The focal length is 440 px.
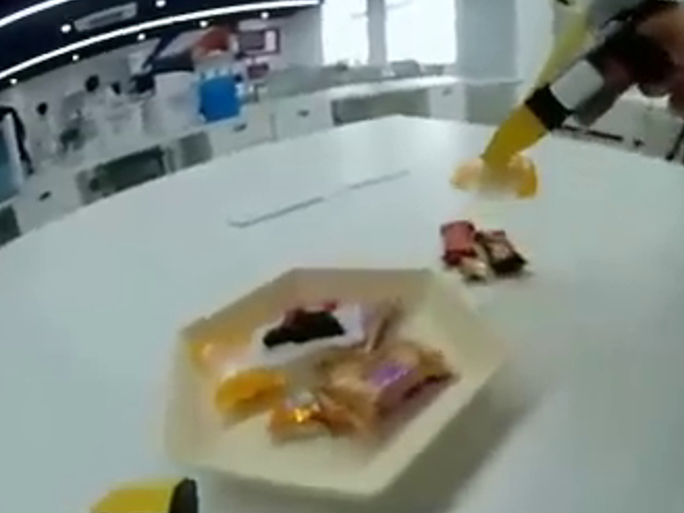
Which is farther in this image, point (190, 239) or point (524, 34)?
point (524, 34)

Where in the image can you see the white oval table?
[23, 391]

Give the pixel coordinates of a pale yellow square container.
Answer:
[319,474]

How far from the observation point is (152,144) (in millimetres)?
2260

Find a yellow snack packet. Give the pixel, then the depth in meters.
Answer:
(495, 175), 0.288 meters

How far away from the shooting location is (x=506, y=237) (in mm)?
406

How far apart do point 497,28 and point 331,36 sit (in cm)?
303.4

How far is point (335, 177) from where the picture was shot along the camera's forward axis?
74.2cm

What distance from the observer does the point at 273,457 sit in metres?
0.22

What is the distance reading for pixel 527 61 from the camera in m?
3.69

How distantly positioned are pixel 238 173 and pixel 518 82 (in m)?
3.65

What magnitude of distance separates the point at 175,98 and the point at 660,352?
2607 millimetres

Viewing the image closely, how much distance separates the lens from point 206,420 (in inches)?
9.66

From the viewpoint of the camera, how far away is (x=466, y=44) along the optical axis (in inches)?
166.29

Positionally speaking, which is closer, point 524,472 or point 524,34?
point 524,472

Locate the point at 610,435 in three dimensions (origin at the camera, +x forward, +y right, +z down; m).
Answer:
(0.189, 0.140, 0.096)

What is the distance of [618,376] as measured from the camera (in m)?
0.23

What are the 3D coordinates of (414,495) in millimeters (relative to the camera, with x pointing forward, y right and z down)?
(188, 30, 115)

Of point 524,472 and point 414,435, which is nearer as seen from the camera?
point 524,472

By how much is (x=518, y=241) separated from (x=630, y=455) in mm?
279
